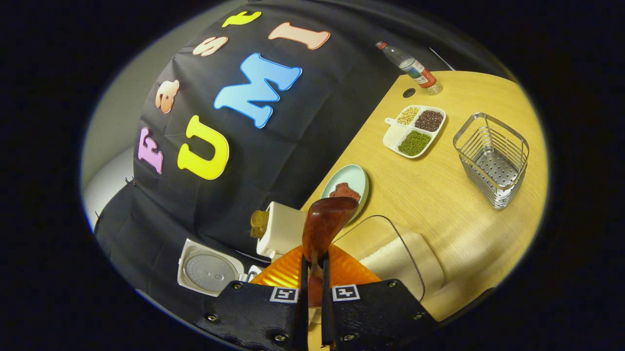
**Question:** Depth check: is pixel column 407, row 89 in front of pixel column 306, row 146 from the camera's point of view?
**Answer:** yes

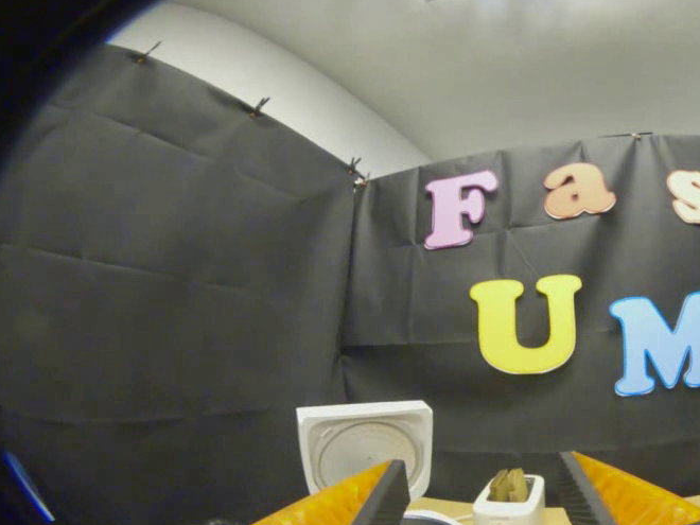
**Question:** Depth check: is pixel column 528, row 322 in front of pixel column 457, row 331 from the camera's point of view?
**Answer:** yes

